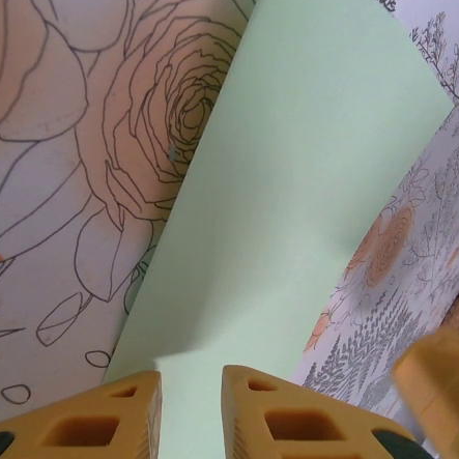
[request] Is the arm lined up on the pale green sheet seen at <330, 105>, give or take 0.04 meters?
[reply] no
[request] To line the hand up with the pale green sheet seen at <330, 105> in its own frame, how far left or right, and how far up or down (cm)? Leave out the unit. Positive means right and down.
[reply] [3.2, -5.9]
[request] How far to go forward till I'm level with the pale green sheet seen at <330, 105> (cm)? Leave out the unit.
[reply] 2.9
